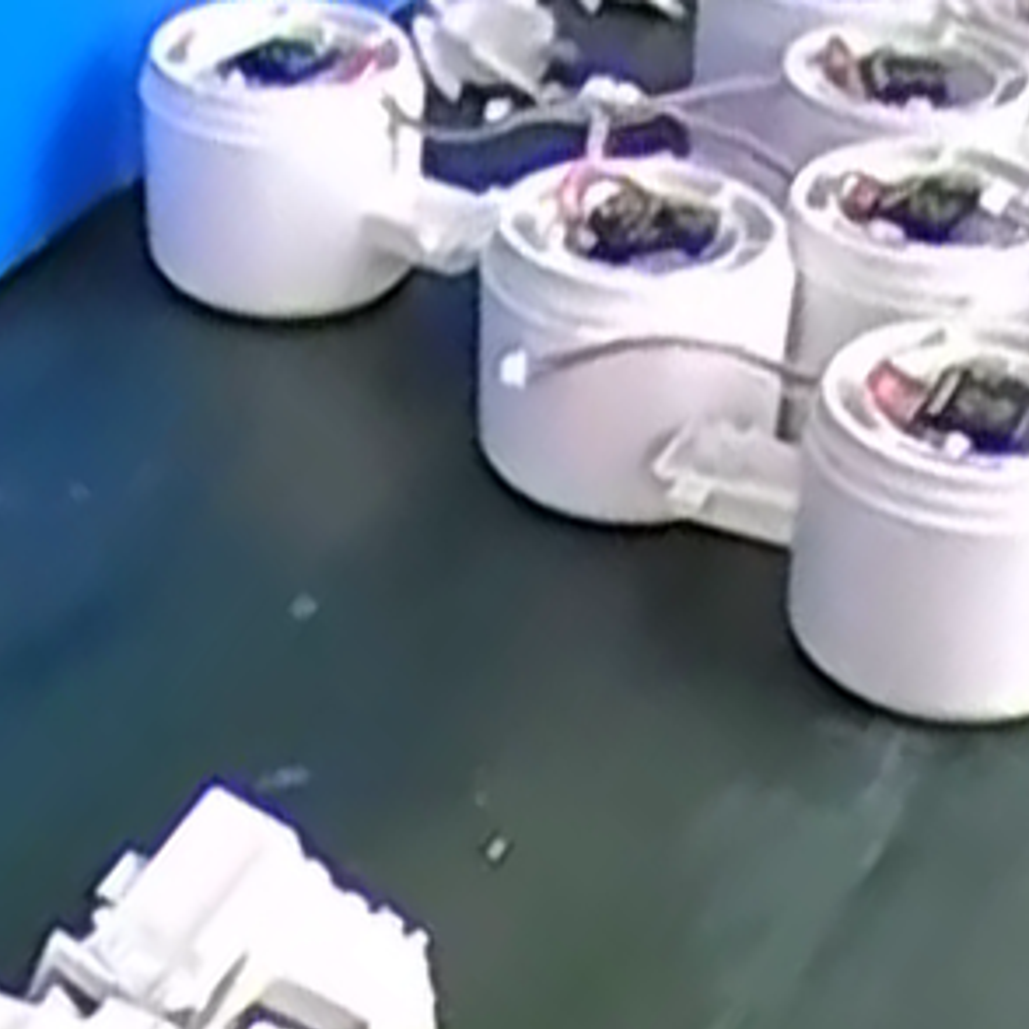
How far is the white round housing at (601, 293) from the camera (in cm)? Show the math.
Edges: (634, 157), (634, 525)
Actual span ≈ 7.0 cm
Span in pixels = 525 - 157 = 368 px
Focal length ≈ 2570 px
Distance from the camera = focal length · actual span / span in pixels = 2570 · 7.0 / 368 = 48.9 cm
